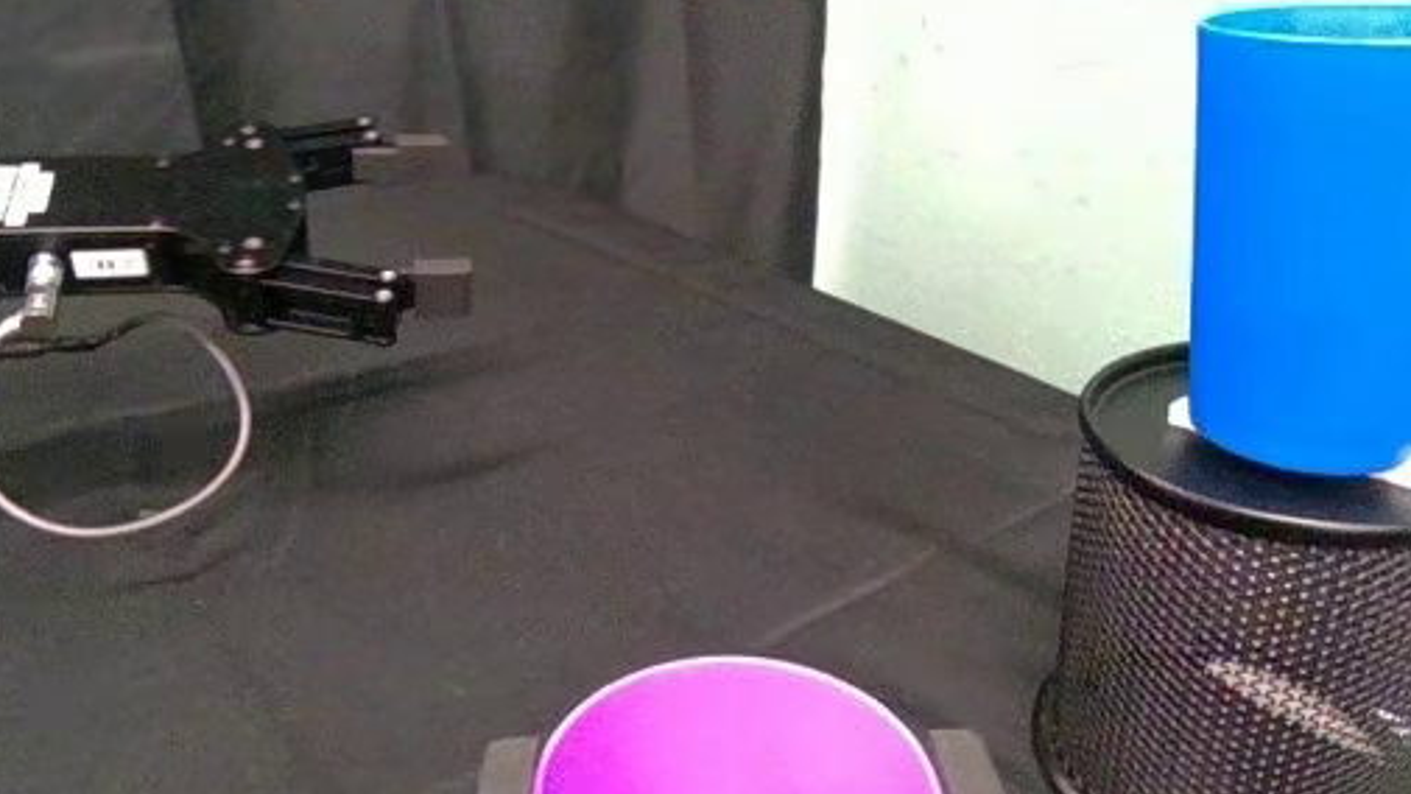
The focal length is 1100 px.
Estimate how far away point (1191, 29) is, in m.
0.688
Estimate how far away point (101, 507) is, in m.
0.412
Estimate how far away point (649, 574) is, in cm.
36.7
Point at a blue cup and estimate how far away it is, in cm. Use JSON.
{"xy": [1370, 239], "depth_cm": 18.7}
